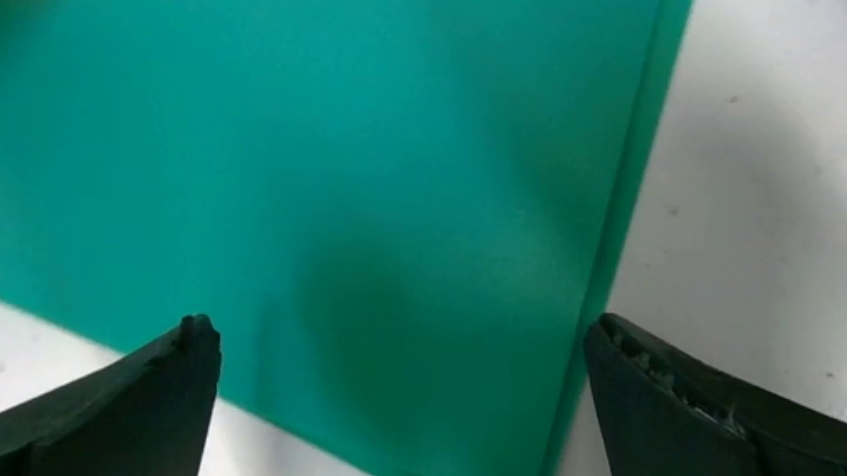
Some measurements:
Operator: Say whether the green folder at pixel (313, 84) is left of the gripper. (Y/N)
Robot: Y.
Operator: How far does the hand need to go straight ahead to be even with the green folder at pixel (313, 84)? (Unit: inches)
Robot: 2.7
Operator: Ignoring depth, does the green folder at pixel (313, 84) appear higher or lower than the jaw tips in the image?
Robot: Higher.
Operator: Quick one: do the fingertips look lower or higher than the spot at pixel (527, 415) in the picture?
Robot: Higher.
